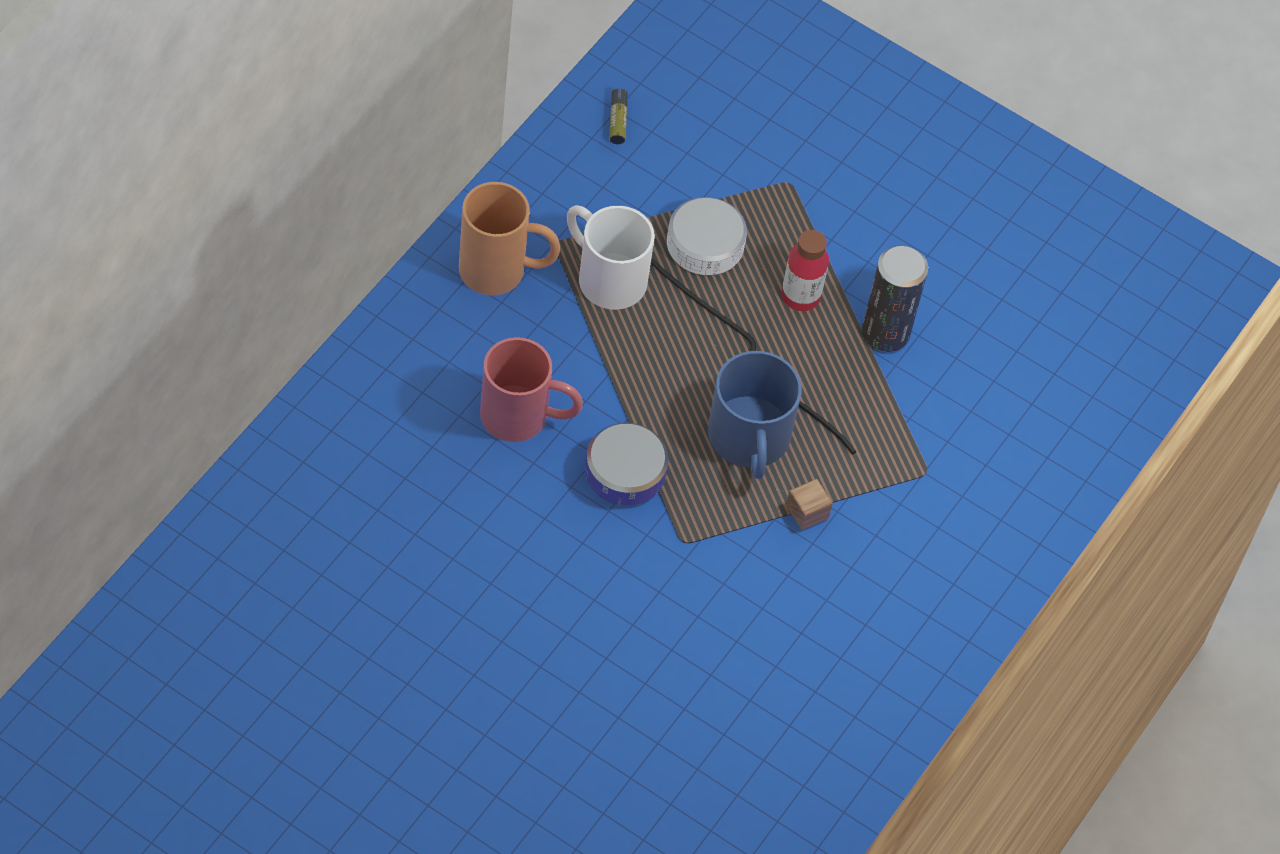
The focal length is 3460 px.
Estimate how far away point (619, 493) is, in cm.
356.8
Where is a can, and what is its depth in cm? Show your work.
Pixel: (894, 298)
Endpoints: (870, 292), (918, 304)
Span in the image = √((918 - 870)² + (304 - 292)²) = 49 px
Physical span ≈ 5.3 cm
Distance from the camera = focal length · physical span / span in the image = 3460 · 5.3 / 49 = 374.2 cm
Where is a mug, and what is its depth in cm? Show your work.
Pixel: (754, 410)
Endpoints: (740, 465), (766, 352)
Span in the image = √((766 - 740)² + (465 - 352)²) = 116 px
Physical span ≈ 12.1 cm
Distance from the camera = focal length · physical span / span in the image = 3460 · 12.1 / 116 = 360.9 cm
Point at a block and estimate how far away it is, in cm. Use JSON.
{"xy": [809, 504], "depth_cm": 357.3}
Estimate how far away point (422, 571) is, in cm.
353.4
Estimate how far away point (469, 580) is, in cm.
353.3
